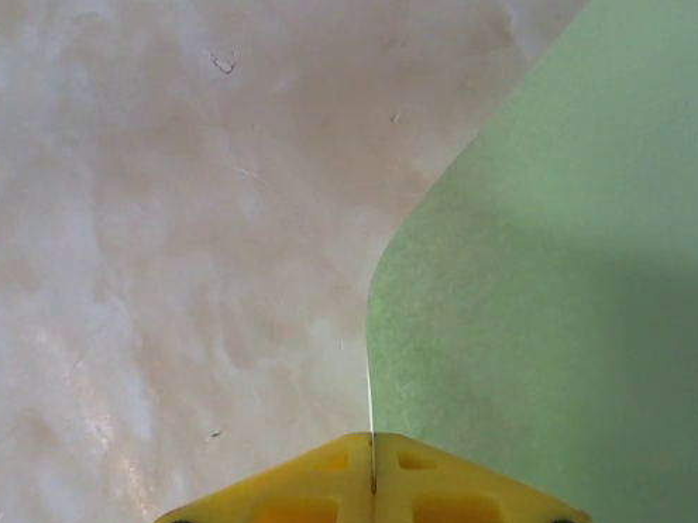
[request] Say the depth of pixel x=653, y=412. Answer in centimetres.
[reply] 11.9 centimetres
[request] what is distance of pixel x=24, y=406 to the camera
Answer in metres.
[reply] 0.131 metres
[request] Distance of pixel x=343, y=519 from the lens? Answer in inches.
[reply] 2.6 inches
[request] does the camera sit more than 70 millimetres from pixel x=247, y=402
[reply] yes
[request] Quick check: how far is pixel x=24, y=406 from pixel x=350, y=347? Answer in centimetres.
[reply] 7.7 centimetres
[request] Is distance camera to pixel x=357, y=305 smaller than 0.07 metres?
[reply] no
